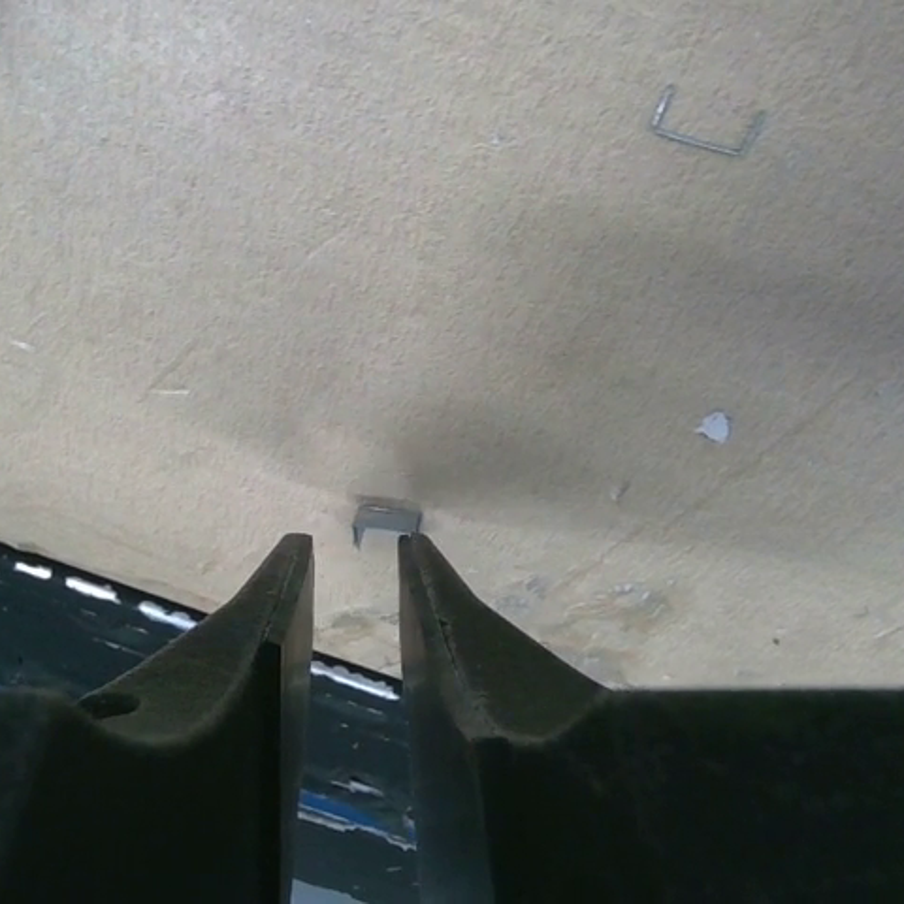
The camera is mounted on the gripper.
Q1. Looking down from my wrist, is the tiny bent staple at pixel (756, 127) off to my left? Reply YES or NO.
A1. NO

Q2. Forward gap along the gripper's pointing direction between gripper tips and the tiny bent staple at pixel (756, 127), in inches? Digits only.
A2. 0.7

